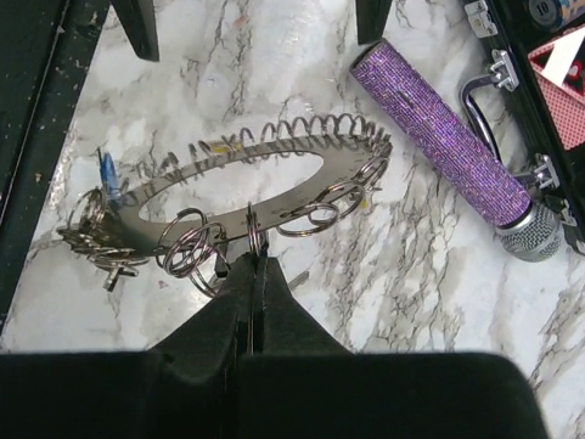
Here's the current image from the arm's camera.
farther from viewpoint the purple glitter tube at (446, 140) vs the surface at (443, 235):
surface at (443, 235)
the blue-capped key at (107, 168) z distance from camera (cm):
36.5
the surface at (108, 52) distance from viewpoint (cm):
34.4
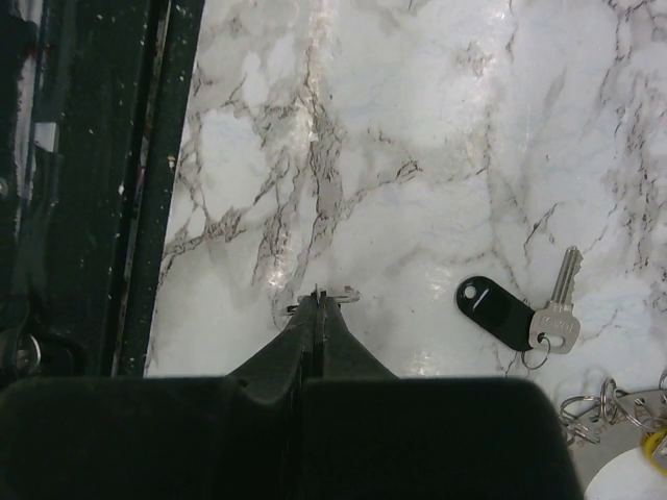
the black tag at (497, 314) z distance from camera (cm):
20.3
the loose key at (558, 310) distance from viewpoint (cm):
20.0
